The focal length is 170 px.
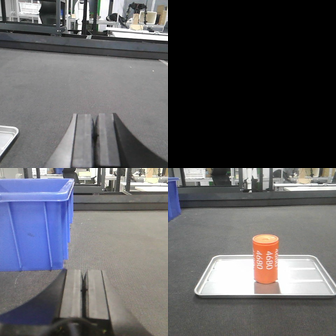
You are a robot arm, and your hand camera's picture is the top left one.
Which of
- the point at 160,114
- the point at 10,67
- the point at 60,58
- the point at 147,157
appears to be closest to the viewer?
the point at 147,157

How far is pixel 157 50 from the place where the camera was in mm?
907

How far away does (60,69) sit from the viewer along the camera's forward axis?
2.298 ft

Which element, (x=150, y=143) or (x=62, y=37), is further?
(x=62, y=37)

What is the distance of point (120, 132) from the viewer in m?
0.10

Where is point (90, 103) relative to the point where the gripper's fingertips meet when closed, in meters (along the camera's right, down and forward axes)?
(0.013, 0.027, 0.345)

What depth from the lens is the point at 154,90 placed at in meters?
0.56

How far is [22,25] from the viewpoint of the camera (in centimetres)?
157.3

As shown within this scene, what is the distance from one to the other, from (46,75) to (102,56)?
39.4 centimetres

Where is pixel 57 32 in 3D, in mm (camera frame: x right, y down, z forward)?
(-231, -457, 1531)

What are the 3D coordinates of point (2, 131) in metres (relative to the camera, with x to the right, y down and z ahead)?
(-0.156, 0.092, 0.346)

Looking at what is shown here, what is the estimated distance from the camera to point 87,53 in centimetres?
93.5

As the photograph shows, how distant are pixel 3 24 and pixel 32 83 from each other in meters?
1.28

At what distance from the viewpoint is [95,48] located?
36.36 inches

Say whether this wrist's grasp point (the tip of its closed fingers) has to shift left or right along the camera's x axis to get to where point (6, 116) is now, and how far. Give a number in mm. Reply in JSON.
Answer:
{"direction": "left", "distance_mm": 176}

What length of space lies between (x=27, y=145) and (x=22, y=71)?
0.39 metres

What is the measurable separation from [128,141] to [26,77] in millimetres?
563

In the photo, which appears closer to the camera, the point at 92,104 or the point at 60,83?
the point at 92,104

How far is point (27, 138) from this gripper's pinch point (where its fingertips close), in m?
0.25

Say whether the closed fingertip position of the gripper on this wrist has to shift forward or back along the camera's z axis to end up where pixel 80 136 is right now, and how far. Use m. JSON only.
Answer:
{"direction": "back", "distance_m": 0.030}

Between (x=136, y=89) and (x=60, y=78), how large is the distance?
0.26 metres

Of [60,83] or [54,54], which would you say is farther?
[54,54]

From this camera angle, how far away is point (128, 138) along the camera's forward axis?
91mm

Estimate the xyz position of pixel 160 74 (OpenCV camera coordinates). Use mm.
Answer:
(315, -40, 706)

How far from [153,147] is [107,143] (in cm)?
27.6

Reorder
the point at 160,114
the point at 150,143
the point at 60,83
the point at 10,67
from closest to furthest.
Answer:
1. the point at 150,143
2. the point at 160,114
3. the point at 60,83
4. the point at 10,67

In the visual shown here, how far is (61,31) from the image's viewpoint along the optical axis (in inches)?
62.77
